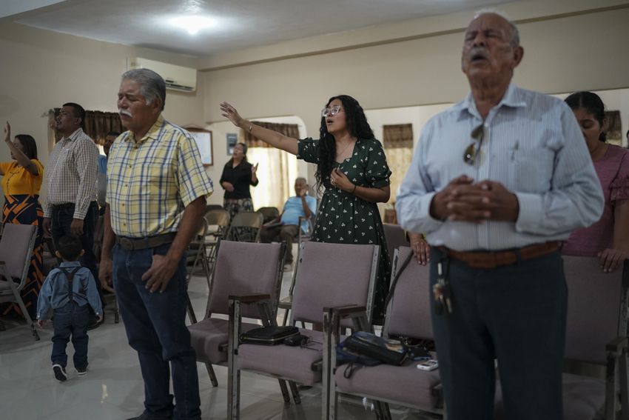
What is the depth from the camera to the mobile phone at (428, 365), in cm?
220.9
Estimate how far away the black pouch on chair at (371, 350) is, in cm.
228.9
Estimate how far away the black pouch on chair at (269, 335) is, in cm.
263.7
